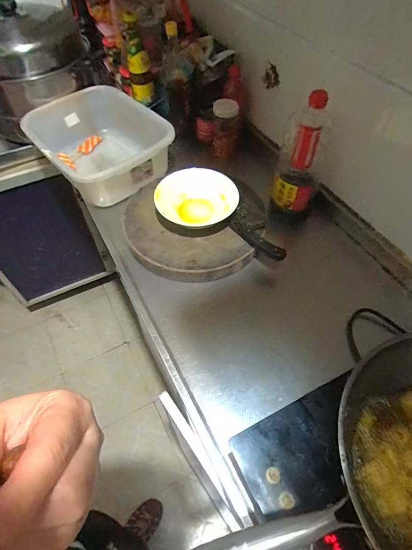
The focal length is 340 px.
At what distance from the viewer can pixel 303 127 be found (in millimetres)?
663

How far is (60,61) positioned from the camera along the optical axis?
0.943 metres

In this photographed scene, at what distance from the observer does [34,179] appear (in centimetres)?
106.0

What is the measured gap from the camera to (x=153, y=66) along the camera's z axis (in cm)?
97.7

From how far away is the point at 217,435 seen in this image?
22.06 inches

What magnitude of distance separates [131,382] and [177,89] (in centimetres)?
106.8

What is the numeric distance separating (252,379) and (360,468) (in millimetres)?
225

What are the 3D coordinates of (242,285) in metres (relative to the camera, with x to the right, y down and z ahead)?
(0.078, 0.022, 0.720)

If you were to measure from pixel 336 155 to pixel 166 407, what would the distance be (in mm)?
638

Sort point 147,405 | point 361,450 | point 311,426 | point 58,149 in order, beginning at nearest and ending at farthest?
1. point 361,450
2. point 311,426
3. point 58,149
4. point 147,405

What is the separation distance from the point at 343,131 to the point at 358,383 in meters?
0.516

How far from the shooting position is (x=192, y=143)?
986mm

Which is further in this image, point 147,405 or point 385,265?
point 147,405

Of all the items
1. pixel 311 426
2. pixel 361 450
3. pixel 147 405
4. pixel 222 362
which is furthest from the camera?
pixel 147 405

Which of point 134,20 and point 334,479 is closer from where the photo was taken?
point 334,479

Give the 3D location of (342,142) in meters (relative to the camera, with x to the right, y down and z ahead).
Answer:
(0.291, -0.284, 0.716)

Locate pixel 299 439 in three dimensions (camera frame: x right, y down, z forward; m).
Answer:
(0.131, 0.230, 0.469)

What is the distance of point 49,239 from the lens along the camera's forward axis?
4.150ft

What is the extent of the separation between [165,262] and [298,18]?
121.4cm

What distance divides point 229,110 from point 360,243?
0.477m

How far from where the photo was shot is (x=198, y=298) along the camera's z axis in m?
0.704

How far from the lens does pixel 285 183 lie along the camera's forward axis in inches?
29.44

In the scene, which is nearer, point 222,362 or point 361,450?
point 361,450
